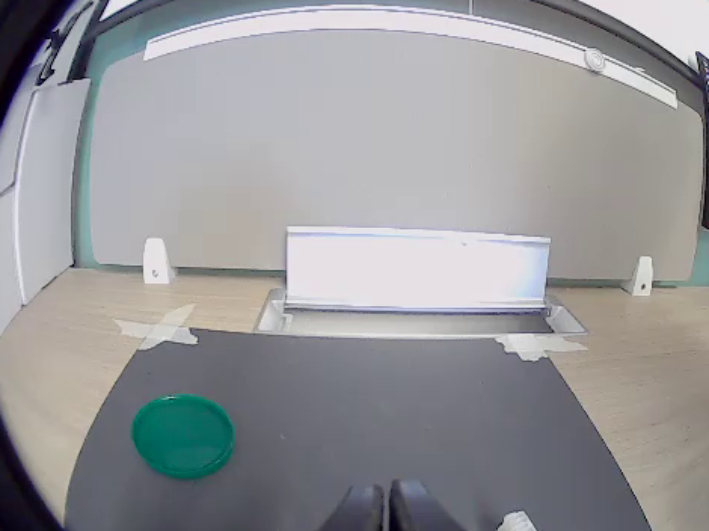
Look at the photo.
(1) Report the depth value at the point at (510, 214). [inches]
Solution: 19.2 inches
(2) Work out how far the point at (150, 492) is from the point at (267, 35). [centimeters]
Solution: 47.0 centimeters
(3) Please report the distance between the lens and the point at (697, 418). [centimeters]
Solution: 22.5 centimeters
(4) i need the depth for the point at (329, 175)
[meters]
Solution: 0.474 meters
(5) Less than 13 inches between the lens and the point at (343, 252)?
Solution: no
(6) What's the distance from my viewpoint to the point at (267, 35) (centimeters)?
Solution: 40.9 centimeters
